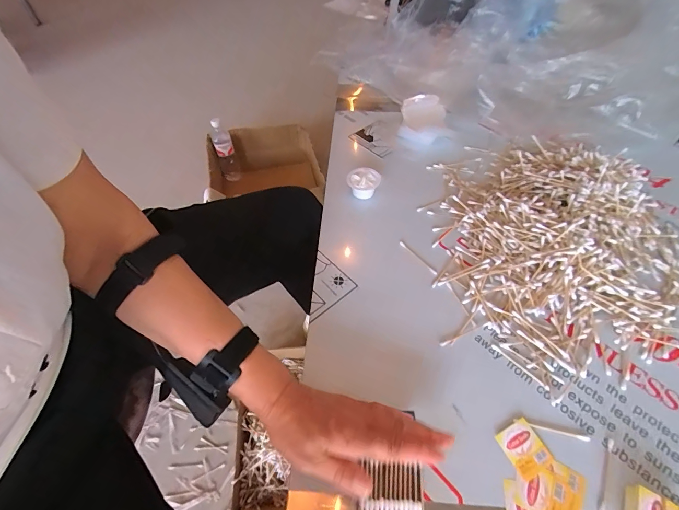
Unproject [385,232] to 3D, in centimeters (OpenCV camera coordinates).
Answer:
(7.1, -3.4, 52.1)

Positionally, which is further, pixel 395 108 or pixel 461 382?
pixel 395 108

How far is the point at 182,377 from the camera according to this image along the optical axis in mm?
327

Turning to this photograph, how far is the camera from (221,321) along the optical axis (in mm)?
318

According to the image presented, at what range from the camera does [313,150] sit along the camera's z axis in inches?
48.76

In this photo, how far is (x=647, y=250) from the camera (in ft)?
1.54

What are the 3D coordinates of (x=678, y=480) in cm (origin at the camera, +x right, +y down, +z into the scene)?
(31.6, 21.0, 31.7)

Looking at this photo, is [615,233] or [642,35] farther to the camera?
[642,35]

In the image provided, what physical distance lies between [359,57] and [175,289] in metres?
0.77

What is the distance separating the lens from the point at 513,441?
1.102ft

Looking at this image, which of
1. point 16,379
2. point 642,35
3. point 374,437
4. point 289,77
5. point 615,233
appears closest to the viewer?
point 16,379

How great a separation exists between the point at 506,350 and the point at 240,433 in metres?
0.57

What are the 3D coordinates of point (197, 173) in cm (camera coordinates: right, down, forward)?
(-49.9, -28.7, 119.1)

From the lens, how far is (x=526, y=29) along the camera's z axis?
2.389 feet

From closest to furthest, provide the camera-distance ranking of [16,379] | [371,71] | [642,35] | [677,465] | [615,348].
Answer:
[16,379], [677,465], [615,348], [642,35], [371,71]

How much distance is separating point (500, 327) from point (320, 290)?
0.23m

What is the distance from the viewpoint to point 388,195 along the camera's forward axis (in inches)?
22.67

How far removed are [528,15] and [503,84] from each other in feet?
0.57

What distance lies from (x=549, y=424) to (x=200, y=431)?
0.70 m

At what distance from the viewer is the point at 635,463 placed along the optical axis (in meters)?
0.33

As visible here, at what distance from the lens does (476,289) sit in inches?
17.19

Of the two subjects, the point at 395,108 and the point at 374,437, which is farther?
the point at 395,108

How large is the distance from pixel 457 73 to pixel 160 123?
39.65 inches
